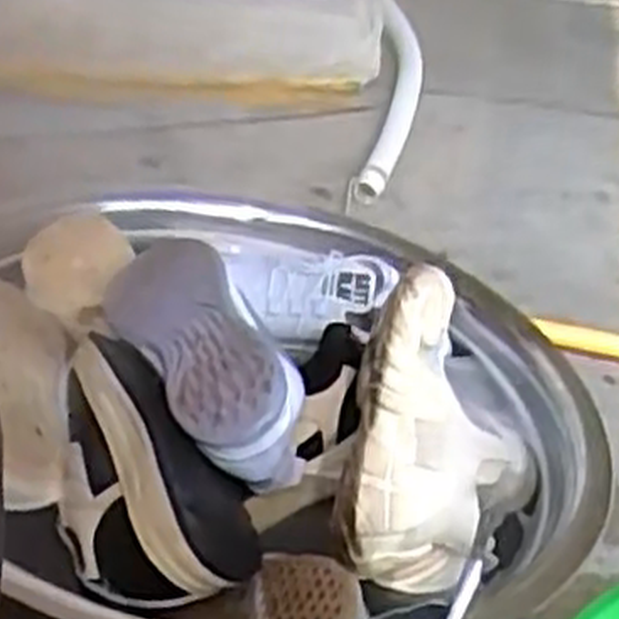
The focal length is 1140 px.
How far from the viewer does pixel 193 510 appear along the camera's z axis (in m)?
0.68

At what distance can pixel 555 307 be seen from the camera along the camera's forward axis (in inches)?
57.59

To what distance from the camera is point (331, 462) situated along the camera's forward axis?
826mm

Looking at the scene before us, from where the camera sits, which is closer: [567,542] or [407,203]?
[567,542]

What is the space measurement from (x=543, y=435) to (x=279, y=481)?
226mm

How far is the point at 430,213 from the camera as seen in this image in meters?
1.48

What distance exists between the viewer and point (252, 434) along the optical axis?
0.73m

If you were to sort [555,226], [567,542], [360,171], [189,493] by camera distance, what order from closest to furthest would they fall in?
[189,493] < [567,542] < [360,171] < [555,226]

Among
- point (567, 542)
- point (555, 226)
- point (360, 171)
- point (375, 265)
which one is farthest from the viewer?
point (555, 226)

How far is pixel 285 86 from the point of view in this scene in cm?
145.9

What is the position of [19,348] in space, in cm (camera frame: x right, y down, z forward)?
(-22.1, 2.9, 85.5)

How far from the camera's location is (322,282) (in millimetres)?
938

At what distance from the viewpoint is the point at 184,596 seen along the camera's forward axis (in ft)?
2.29

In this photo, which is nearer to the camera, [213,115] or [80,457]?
[80,457]

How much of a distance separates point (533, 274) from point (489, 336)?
0.54 meters

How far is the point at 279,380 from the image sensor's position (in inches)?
28.82

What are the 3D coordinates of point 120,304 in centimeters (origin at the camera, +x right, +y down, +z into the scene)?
(-14.9, -0.4, 89.4)

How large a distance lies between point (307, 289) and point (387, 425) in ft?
0.76

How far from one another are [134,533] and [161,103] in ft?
2.88

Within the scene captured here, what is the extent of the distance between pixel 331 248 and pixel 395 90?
0.56 m

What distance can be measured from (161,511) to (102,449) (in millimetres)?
89

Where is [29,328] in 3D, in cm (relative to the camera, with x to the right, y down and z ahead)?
(-21.6, 1.4, 87.0)
